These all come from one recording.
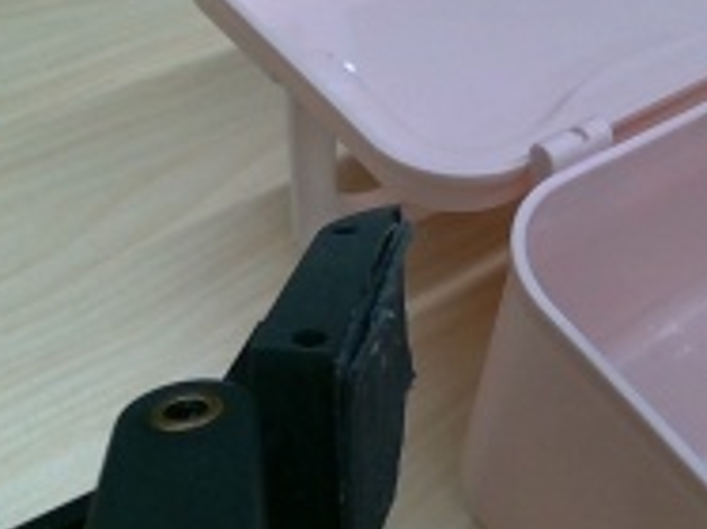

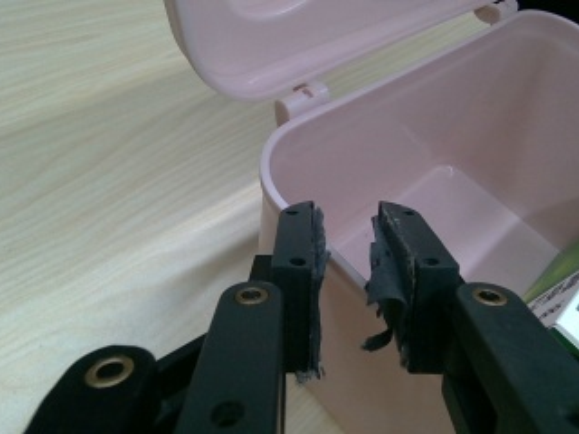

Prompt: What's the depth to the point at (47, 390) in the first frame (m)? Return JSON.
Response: {"value_m": 0.289}

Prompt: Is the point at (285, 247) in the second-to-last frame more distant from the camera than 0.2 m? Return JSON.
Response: {"value": true}

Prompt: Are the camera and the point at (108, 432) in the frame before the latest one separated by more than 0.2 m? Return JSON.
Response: {"value": true}

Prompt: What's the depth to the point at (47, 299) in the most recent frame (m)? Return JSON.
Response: {"value_m": 0.217}

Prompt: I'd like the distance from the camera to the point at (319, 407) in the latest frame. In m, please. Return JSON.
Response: {"value_m": 0.201}

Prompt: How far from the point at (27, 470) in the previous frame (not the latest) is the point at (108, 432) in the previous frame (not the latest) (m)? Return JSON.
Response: {"value_m": 0.024}

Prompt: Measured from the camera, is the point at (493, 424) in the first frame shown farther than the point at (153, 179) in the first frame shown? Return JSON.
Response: {"value": false}

